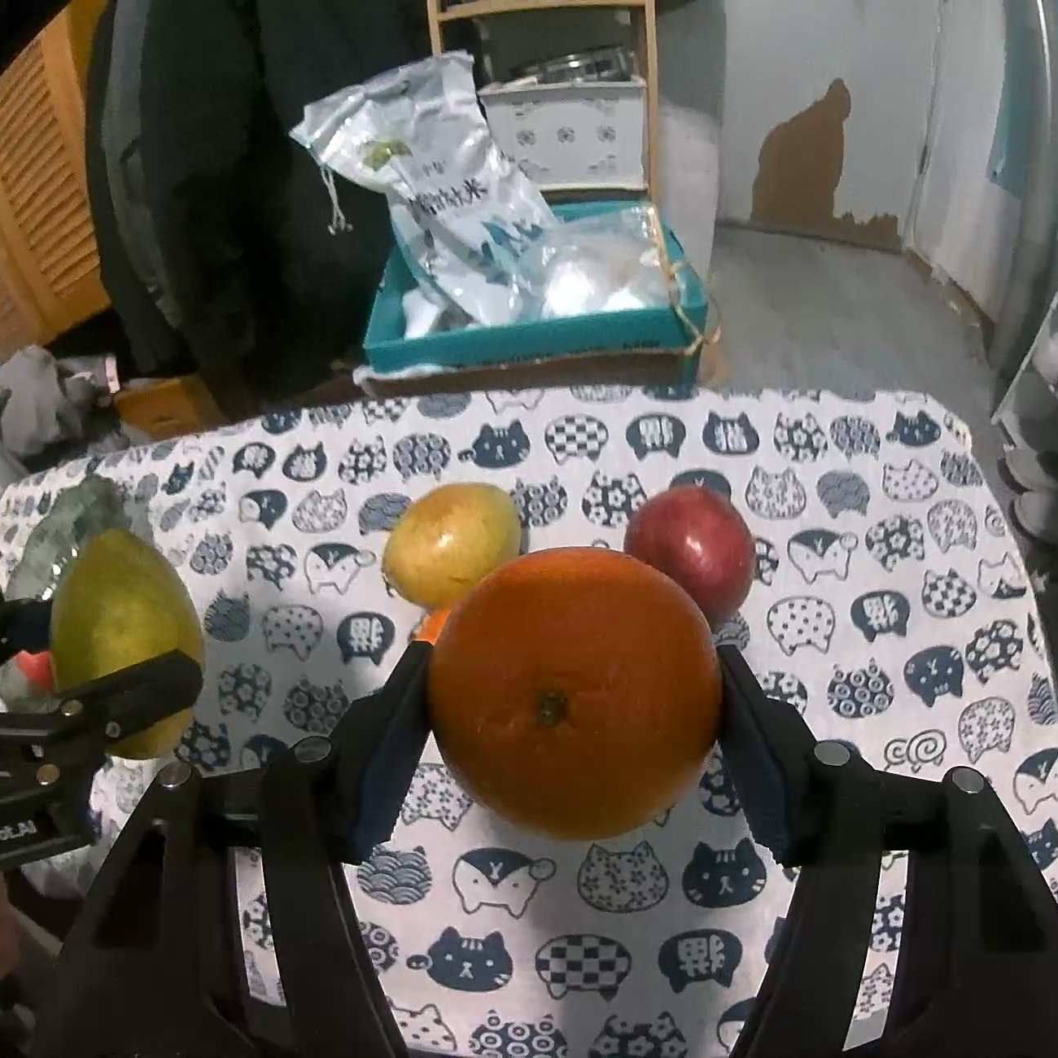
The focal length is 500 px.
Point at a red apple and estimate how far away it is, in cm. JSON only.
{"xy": [690, 534], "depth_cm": 23.4}
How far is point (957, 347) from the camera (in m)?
1.003
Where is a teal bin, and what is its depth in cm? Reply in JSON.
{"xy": [636, 328], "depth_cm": 46.5}
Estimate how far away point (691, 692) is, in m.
0.089
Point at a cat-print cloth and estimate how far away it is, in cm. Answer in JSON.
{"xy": [889, 611], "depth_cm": 25.7}
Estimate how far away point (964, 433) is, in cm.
30.5
